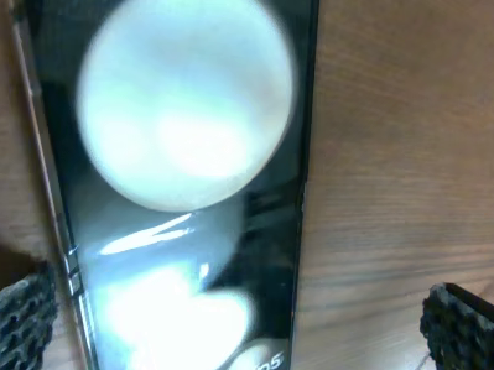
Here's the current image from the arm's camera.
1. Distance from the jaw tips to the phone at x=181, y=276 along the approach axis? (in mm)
16 mm
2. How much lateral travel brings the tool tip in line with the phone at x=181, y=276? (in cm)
Left 1.7 cm
